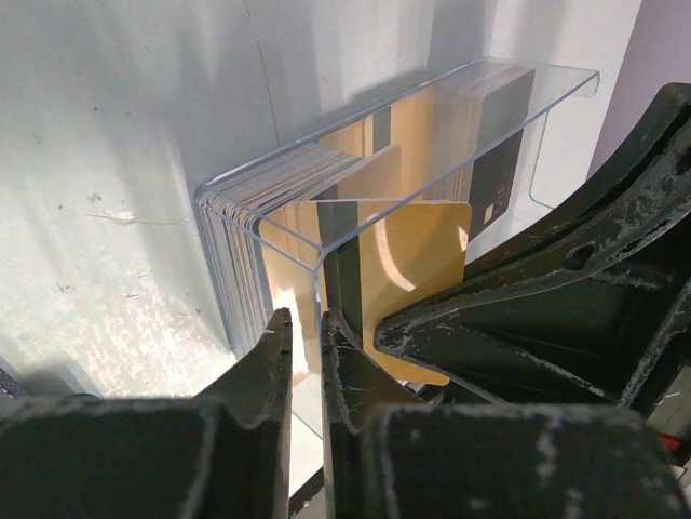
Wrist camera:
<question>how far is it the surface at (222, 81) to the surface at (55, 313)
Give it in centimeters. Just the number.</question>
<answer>9.0</answer>
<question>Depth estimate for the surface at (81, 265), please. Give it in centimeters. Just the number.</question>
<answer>13.7</answer>
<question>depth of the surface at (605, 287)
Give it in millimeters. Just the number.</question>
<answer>138</answer>
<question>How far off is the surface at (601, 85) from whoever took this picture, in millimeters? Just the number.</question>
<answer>451</answer>
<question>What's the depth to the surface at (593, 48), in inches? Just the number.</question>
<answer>15.3</answer>
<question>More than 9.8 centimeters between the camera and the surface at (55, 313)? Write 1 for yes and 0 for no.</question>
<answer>1</answer>
